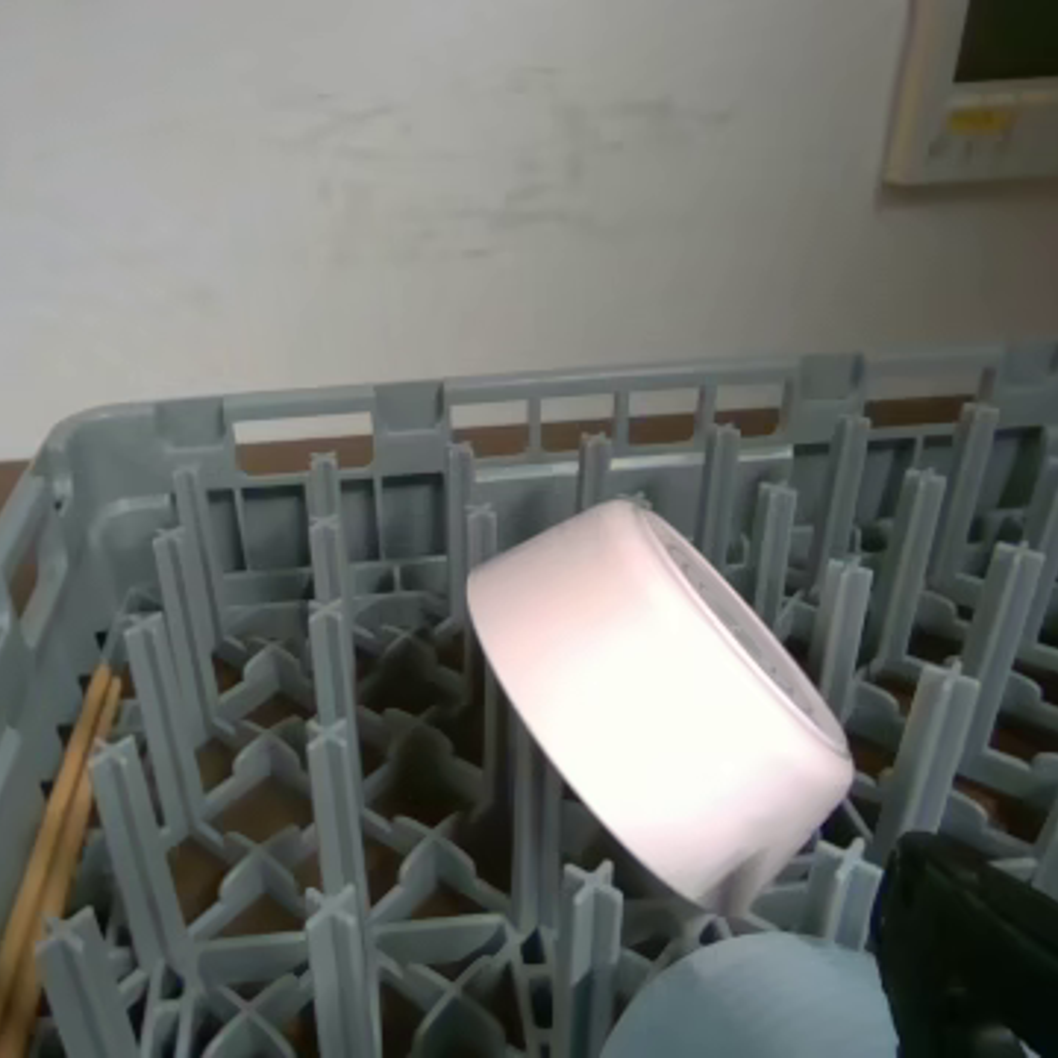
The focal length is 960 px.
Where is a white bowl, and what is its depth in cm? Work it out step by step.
Location: (677, 715)
Opposite edges: (533, 542), (790, 856)
Size in pixels = √((790 - 533)² + (856 - 542)²) = 406 px
Physical size ≈ 9.9 cm
Depth = focal length · physical size / size in pixels = 960 · 9.9 / 406 = 23.4 cm
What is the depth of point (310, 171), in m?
0.557
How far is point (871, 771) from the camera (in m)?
0.334
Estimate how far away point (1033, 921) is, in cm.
7.3
